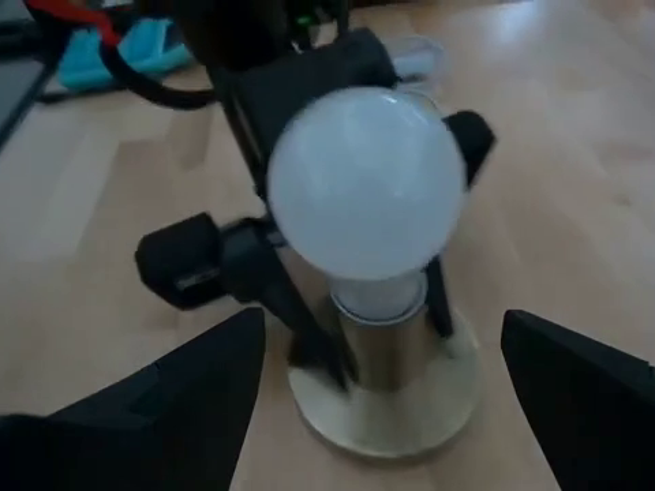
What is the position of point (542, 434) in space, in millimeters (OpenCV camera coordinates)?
(44, 39, 89)

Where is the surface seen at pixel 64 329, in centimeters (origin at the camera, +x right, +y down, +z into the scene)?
(-16.4, 5.2, 28.1)

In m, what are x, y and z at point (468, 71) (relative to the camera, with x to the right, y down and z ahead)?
(0.137, -0.168, 0.424)

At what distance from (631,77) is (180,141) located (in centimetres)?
40.9

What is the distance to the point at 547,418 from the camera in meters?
0.087

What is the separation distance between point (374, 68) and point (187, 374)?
0.153 m

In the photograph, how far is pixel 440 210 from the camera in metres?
0.120

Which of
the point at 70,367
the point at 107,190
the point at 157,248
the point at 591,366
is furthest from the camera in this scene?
the point at 107,190

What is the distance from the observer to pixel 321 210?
11.9 cm

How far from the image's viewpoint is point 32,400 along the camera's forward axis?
251 mm

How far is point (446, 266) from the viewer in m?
0.275

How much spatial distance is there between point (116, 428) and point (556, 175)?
0.334 metres

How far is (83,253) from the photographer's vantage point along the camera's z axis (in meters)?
0.325

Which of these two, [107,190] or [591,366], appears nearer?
[591,366]

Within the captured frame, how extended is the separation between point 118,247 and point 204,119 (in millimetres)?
161

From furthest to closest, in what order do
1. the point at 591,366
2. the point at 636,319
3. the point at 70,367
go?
the point at 70,367, the point at 636,319, the point at 591,366

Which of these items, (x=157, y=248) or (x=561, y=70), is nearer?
(x=157, y=248)

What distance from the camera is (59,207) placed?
1.189 ft

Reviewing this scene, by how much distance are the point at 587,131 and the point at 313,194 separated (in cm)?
31.9

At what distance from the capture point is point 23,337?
0.922ft

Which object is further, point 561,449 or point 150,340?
point 150,340

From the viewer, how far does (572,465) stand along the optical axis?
0.262 ft

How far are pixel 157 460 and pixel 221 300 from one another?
227mm
